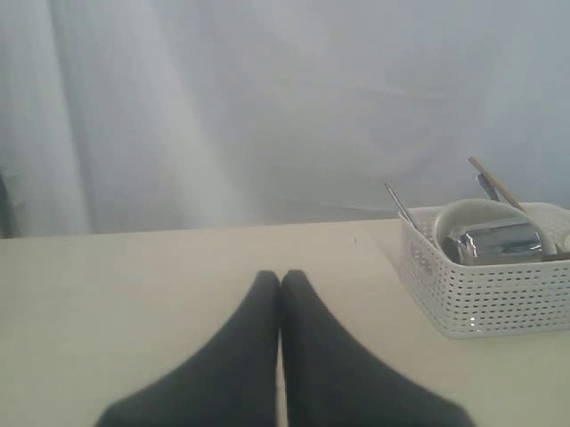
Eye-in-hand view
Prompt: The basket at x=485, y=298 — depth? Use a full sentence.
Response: In camera coordinates, the basket at x=485, y=298 has a depth of 0.434 metres.

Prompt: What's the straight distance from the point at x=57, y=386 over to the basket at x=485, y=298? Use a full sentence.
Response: The point at x=57, y=386 and the basket at x=485, y=298 sit about 0.405 metres from each other.

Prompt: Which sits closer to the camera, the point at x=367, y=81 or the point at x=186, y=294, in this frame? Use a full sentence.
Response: Weighing the point at x=367, y=81 against the point at x=186, y=294 for camera distance, the nearer is the point at x=186, y=294.

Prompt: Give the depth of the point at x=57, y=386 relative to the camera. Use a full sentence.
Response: The range from the camera to the point at x=57, y=386 is 0.389 metres.

